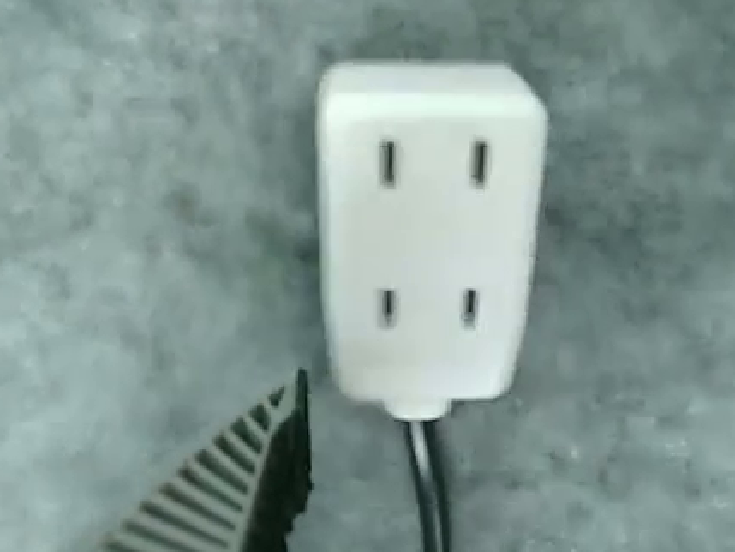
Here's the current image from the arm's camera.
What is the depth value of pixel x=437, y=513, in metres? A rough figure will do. The image puts pixel x=437, y=513 at a depth of 0.14 m.
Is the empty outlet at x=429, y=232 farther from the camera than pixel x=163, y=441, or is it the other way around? Of the empty outlet at x=429, y=232 and pixel x=163, y=441, the camera is farther from pixel x=163, y=441.
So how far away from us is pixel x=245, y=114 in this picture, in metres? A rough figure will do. Pixel x=245, y=114 sits 0.11 m from the camera.
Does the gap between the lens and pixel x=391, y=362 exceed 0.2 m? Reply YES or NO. NO
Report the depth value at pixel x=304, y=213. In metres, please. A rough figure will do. The depth at pixel x=304, y=213 is 0.12 m.
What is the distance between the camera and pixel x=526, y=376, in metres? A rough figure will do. Pixel x=526, y=376 is at a depth of 0.13 m.
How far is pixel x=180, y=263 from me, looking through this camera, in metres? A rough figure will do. The distance between the lens and pixel x=180, y=263 is 0.12 m.
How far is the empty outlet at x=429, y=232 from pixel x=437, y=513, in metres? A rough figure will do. The real-world distance between the empty outlet at x=429, y=232 and pixel x=437, y=513 is approximately 0.06 m.
